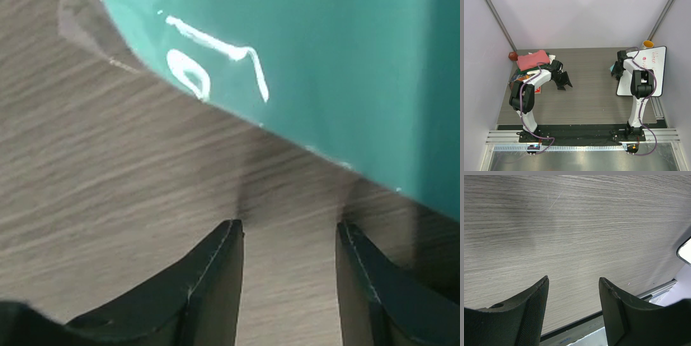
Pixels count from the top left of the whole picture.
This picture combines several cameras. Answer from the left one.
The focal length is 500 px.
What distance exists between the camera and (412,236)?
0.145m

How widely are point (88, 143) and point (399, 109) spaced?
0.093 meters

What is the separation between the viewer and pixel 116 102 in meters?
0.148

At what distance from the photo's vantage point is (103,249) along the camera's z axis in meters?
0.179

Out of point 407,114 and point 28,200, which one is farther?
point 28,200

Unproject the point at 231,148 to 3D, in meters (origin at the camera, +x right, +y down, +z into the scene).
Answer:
(0.001, -0.007, 0.146)

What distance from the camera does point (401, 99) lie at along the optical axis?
0.408 feet

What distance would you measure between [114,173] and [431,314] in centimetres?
11.1

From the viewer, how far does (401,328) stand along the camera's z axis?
0.067 m

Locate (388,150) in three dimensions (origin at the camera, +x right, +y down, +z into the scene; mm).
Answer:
(43, -6, 133)

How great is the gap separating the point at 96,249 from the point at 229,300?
0.247 feet

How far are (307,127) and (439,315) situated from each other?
2.80 inches

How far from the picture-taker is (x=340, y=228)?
0.446ft

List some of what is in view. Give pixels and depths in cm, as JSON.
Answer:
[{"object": "teal packet", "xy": [332, 7], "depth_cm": 11.8}]

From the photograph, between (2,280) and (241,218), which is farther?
(2,280)

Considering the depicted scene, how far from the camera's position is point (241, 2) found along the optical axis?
4.88 inches

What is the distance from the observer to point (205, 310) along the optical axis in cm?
8.9
